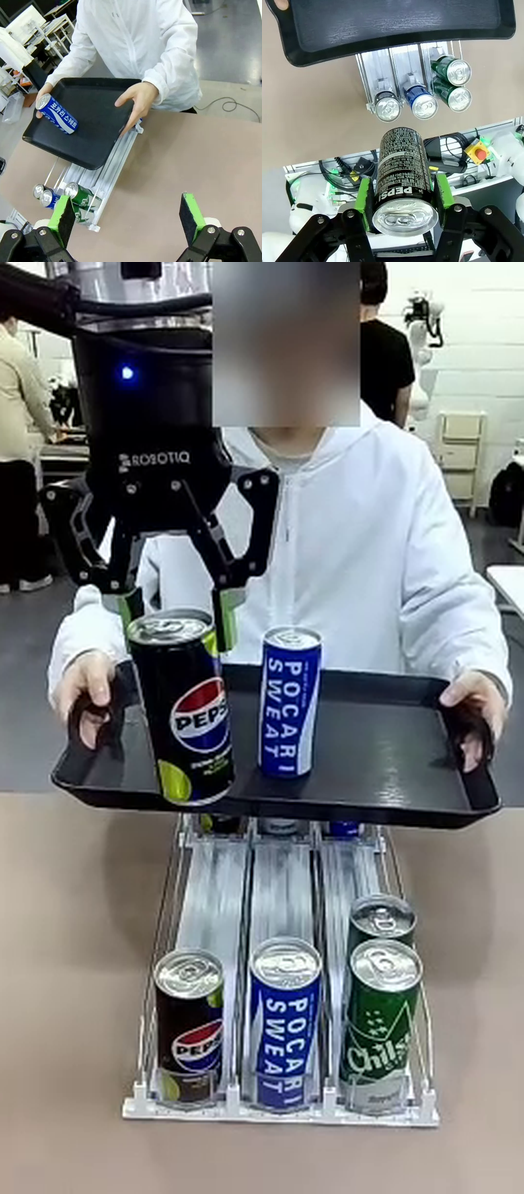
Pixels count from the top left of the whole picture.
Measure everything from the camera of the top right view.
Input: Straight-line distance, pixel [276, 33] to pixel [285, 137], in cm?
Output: approx. 30.2 centimeters
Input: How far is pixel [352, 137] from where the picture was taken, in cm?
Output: approx. 55.3 centimeters
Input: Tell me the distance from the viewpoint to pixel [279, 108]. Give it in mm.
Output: approx. 493 millimeters
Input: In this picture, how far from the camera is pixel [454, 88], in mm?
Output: approx. 373 millimeters
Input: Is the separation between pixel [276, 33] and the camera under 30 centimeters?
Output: no
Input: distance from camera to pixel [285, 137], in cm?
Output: approx. 53.3 centimeters
